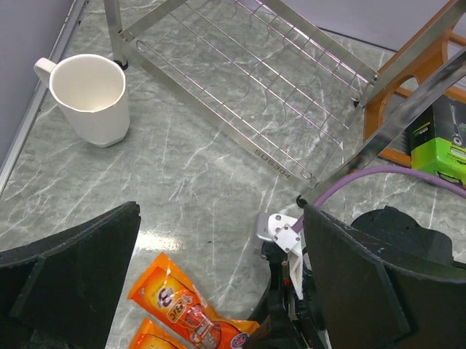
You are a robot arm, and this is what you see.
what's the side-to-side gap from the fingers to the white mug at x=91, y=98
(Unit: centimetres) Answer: left: 18.4 centimetres
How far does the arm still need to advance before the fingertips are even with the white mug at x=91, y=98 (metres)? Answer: 0.235 metres
